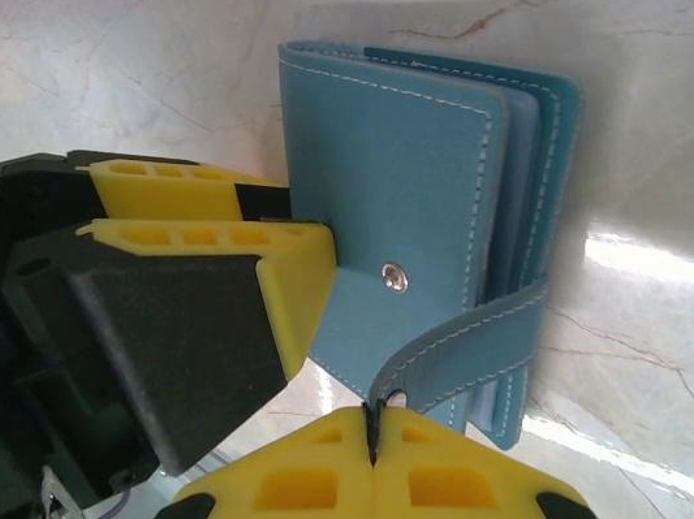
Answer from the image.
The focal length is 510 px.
Question: Of the surface at (167,186) and the surface at (33,493), which is a longer way from the camera? Format: JSON
Answer: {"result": "surface at (167,186)"}

Question: How much distance separates the camera from the surface at (94,463) in cm? Format: JSON
Answer: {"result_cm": 12.4}

Question: The surface at (393,204) is how far from the camera in cm? Format: JSON
Answer: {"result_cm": 12.2}

